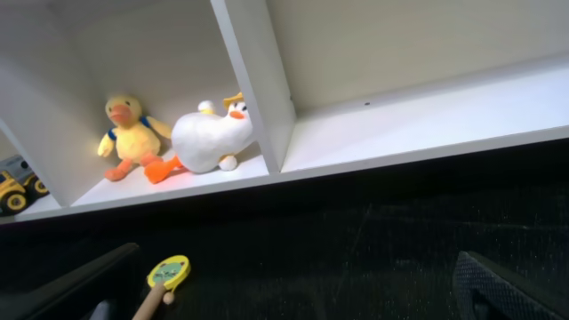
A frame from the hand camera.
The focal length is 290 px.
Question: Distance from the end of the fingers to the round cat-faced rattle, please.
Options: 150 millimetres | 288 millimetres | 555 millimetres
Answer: 288 millimetres

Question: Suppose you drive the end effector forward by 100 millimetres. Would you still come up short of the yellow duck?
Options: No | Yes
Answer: Yes

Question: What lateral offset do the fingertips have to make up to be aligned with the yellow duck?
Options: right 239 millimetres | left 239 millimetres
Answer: left 239 millimetres

